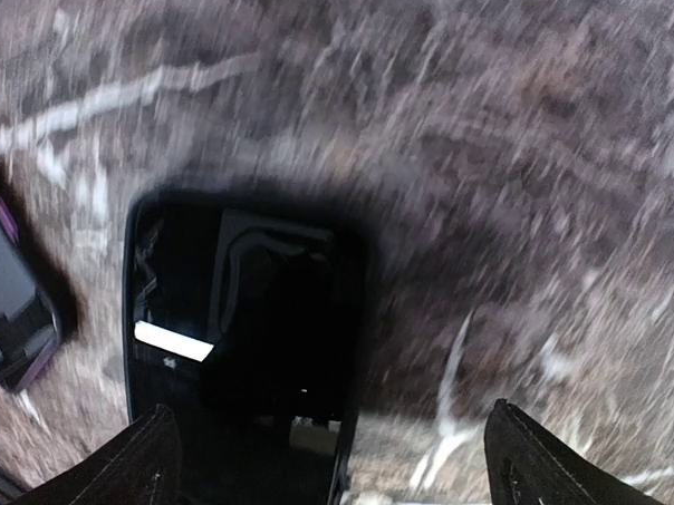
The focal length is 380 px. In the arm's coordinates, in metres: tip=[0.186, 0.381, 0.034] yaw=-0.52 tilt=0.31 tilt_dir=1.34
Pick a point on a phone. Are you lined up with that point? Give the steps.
Phone: pixel (249, 293)
Going straight down, the gripper lands at: (338, 401)
Error right in the picture ≈ -0.024 m
Error up in the picture ≈ 0.034 m
Picture right, in the arm's axes = (cos(yaw), sin(yaw)) = (cos(-0.52), sin(-0.52)) = (0.868, -0.497)
Picture up, in the arm's axes = (-sin(yaw), cos(yaw)) = (0.497, 0.868)
Move = error right × picture right + error up × picture up = -0.024 × (0.868, -0.497) + 0.034 × (0.497, 0.868) = (-0.004, 0.041) m
Target = tip + move = (0.186, 0.381) + (-0.004, 0.041) = (0.182, 0.422) m
Length of the move = √((-0.004)² + 0.041²) = 0.041 m
Lined up (within 0.02 m)? 0.041 ≥ 0.02, so no
